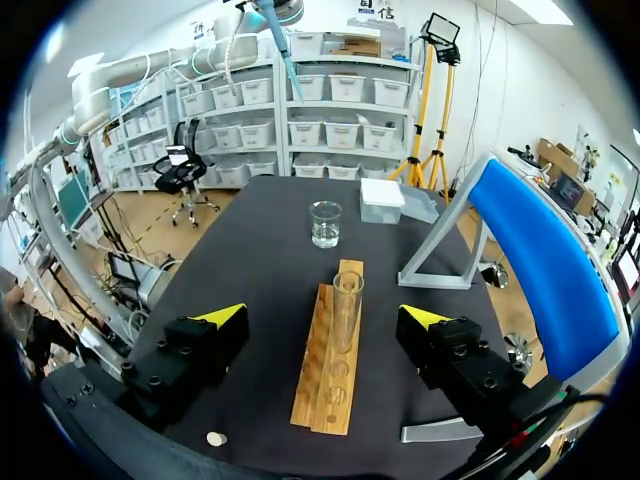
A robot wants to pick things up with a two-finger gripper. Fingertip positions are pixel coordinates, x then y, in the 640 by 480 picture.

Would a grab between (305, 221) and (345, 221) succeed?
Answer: Yes

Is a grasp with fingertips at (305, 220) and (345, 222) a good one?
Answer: Yes

